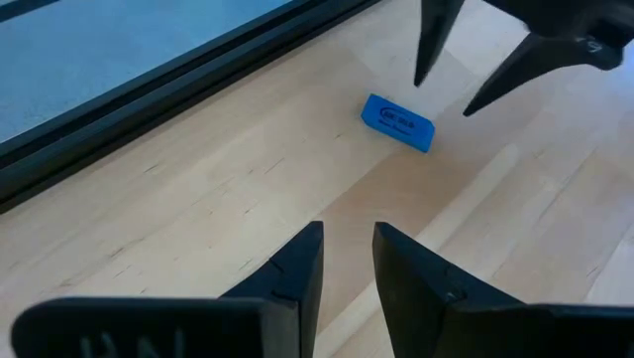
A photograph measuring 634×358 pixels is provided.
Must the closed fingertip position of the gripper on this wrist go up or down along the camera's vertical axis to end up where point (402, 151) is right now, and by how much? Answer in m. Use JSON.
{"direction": "up", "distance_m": 0.038}

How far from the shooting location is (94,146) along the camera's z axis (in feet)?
0.548

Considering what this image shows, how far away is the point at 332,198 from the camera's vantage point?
0.610 feet

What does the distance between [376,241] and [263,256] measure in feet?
0.285

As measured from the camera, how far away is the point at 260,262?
0.546 ft

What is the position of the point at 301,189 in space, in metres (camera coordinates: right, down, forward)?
(-0.010, 0.004, 0.185)

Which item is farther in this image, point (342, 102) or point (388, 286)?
point (342, 102)

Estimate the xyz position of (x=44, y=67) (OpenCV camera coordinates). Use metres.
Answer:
(-0.165, -0.068, 0.190)

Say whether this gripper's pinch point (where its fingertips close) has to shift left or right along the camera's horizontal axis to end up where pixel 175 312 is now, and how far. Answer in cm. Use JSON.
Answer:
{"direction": "left", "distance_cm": 2.6}

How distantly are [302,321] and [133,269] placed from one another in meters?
0.128

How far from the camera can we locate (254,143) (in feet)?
0.625

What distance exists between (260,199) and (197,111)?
6.7 cm

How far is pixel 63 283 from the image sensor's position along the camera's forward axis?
0.148 meters

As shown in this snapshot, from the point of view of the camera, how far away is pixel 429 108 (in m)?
0.223

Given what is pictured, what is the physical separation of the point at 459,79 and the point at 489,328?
231 millimetres

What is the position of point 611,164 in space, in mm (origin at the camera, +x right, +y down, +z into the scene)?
(213, -13, 232)

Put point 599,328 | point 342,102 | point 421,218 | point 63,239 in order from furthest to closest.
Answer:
point 342,102, point 421,218, point 63,239, point 599,328

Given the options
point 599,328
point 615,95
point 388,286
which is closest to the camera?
point 599,328

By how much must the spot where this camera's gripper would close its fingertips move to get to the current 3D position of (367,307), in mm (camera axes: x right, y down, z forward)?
(15, 46, 58)

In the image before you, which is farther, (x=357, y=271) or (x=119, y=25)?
(x=119, y=25)

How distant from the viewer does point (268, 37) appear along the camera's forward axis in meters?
0.201

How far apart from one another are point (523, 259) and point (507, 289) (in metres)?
0.022

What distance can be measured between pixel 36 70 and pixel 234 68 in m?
0.115

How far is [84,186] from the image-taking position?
0.542ft

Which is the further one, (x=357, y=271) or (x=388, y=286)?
(x=357, y=271)

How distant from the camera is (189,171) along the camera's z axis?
178mm

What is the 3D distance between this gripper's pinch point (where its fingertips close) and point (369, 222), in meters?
0.078
